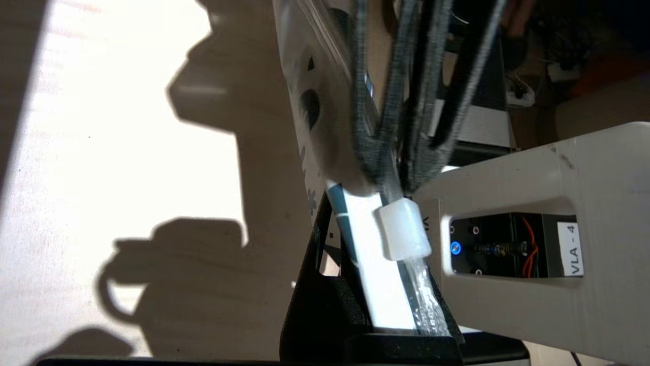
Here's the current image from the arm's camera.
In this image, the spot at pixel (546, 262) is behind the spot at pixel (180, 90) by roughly 18 centimetres.
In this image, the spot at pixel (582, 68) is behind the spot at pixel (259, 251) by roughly 137 centimetres.
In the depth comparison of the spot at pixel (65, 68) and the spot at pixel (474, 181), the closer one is the spot at pixel (65, 68).
